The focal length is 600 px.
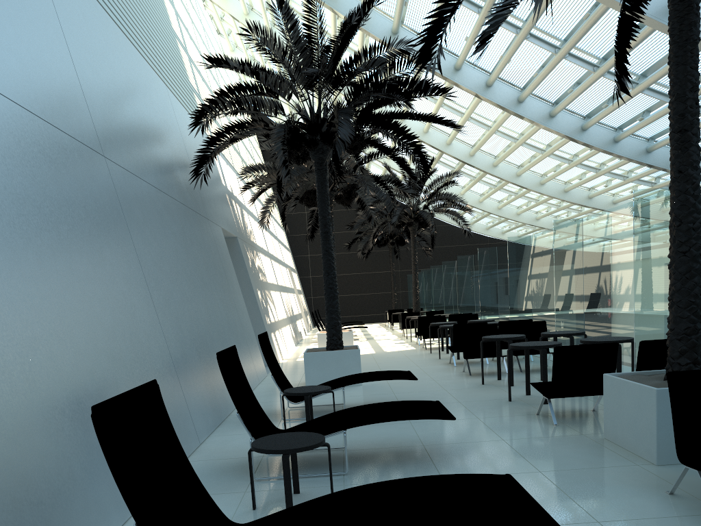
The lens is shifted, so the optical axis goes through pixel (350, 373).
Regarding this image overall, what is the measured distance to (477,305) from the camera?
61.0ft

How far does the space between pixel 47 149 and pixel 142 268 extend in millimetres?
1735

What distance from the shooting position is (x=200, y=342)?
8.09 m

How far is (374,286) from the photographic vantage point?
35.3 meters

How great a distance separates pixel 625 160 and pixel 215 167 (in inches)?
468

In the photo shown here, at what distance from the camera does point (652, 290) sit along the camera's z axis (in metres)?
7.59

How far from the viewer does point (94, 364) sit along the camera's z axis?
4665 mm

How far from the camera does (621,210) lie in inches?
347

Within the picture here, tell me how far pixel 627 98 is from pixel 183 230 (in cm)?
1095

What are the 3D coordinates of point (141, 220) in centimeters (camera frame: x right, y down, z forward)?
(-246, -180, 702)

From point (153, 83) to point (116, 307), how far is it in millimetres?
6295

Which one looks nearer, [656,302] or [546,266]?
[656,302]

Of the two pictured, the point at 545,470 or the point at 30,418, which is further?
the point at 545,470

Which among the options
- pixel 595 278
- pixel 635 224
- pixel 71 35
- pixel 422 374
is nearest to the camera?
pixel 71 35

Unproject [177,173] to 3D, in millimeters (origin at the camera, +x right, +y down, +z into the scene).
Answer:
(-2842, -3295, 9813)

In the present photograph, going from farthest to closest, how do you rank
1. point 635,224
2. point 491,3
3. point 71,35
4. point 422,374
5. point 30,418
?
point 491,3 > point 422,374 > point 635,224 > point 71,35 > point 30,418

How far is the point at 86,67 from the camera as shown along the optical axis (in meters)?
6.65

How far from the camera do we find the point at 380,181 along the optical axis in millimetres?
15801

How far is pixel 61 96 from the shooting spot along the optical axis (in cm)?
564

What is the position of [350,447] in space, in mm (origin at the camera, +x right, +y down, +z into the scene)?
(4, 765, 6219)

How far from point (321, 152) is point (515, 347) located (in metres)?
5.17

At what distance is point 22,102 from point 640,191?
6777 millimetres

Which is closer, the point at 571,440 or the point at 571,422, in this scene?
the point at 571,440
